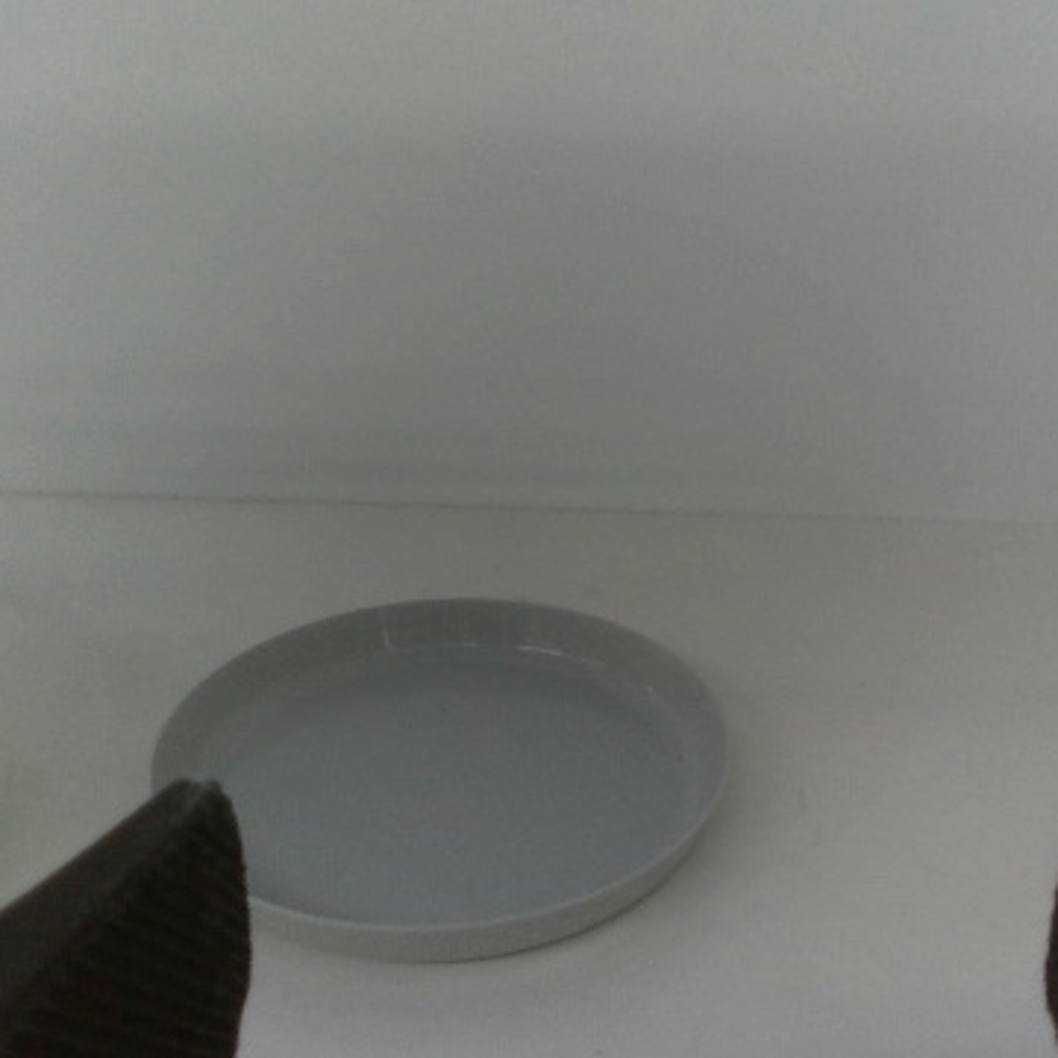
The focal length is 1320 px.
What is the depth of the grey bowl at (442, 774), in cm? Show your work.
True size ≈ 18.6 cm
Opposite edges: (151, 781), (727, 781)
Size in pixels = 727 - 151 = 576 px
Distance = focal length × true size / size in pixels = 1320 × 18.6 / 576 = 42.6 cm
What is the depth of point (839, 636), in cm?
54.8
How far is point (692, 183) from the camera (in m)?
0.588
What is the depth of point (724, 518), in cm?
65.5
